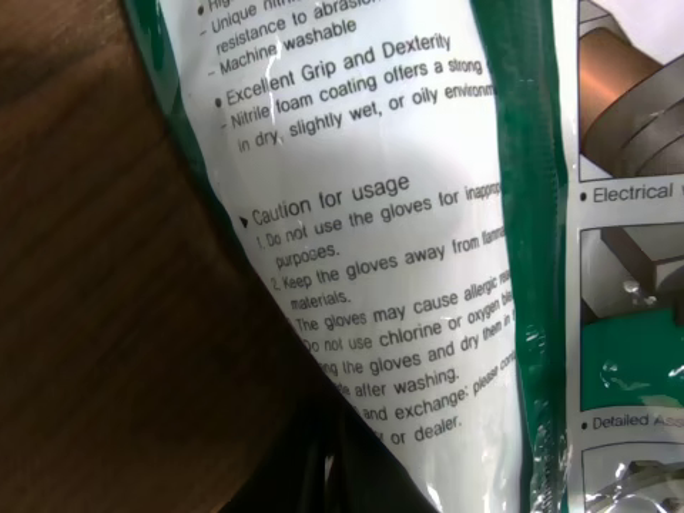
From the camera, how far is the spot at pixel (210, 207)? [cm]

It's about 8.4 cm away.

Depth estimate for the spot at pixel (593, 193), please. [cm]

9.1 cm.

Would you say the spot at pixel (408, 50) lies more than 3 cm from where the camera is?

yes

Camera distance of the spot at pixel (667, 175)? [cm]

Approximately 8.9 cm.

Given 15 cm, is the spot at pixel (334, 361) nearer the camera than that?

yes

